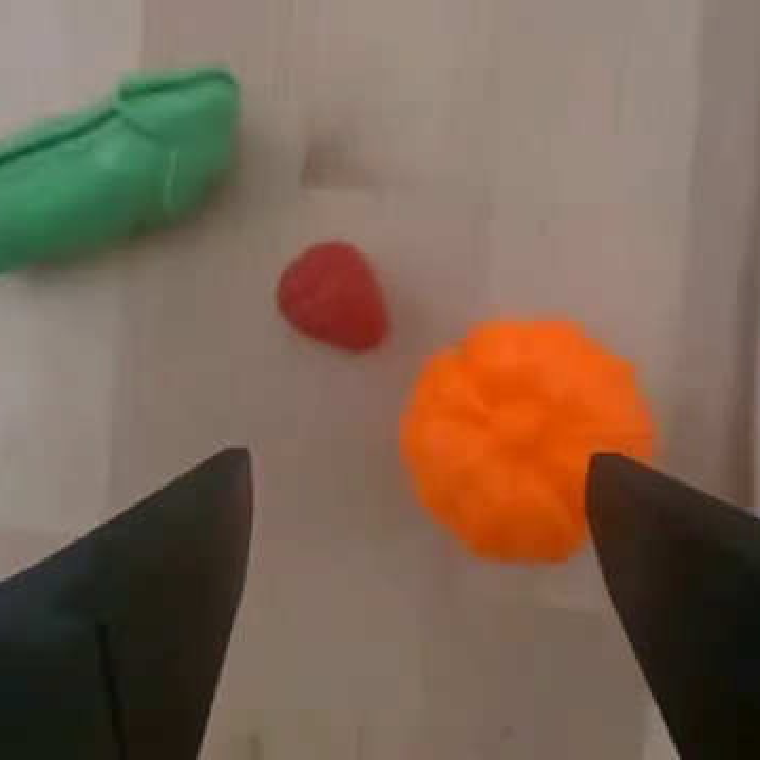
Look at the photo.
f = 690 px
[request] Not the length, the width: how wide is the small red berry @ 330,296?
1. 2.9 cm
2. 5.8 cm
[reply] 1
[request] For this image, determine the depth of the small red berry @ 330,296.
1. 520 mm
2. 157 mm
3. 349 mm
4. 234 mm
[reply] 2
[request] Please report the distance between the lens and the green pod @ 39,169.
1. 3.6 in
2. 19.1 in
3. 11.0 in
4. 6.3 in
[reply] 4
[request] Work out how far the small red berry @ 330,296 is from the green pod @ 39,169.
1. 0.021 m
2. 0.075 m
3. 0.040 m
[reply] 2
